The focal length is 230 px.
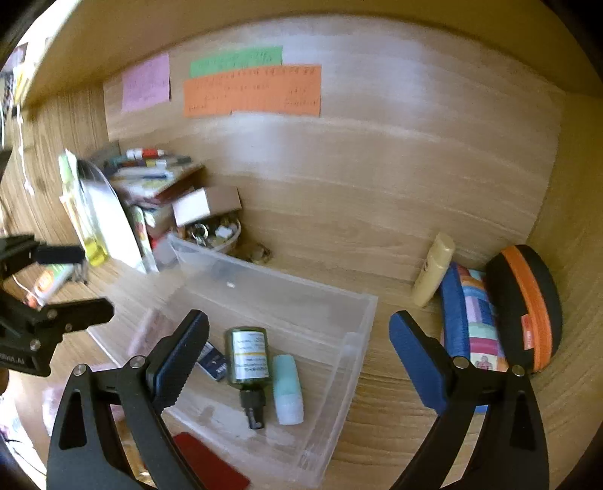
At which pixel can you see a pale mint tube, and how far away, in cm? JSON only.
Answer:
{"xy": [288, 388], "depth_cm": 18.2}

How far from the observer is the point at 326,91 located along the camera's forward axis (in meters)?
0.22

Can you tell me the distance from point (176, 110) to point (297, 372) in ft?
1.29

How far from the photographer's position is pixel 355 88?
204mm

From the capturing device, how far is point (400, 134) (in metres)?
0.22

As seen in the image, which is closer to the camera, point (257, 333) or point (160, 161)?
point (257, 333)

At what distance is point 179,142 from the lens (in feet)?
1.03

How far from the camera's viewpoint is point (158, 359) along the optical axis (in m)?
0.07

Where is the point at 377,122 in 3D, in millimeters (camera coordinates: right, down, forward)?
(88, -143, 220)

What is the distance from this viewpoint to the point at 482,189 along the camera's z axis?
210mm

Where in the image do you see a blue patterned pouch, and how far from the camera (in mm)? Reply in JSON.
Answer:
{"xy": [467, 320], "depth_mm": 184}

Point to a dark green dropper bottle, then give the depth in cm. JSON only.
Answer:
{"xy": [249, 360], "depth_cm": 17.6}

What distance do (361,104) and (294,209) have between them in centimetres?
16.6

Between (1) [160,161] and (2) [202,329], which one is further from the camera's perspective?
(1) [160,161]

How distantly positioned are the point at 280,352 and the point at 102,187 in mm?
332

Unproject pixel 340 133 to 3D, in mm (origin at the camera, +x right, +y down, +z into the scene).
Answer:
(49, -135, 242)

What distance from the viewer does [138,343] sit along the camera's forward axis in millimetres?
167

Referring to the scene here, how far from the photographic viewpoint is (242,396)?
0.17 meters

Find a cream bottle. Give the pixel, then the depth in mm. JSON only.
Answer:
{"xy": [433, 270], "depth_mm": 240}

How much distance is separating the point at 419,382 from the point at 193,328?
0.10m

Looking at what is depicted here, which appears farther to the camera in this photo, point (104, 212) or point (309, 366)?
point (104, 212)
